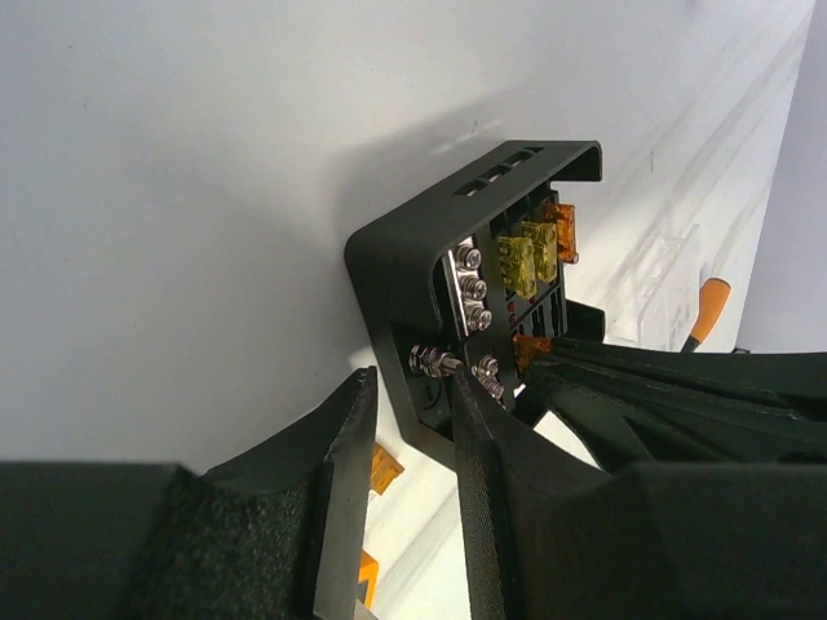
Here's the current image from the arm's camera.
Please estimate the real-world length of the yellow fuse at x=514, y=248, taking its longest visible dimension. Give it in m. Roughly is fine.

I'd say 0.02 metres.

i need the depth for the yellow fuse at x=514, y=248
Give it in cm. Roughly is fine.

Roughly 15 centimetres from the viewpoint.

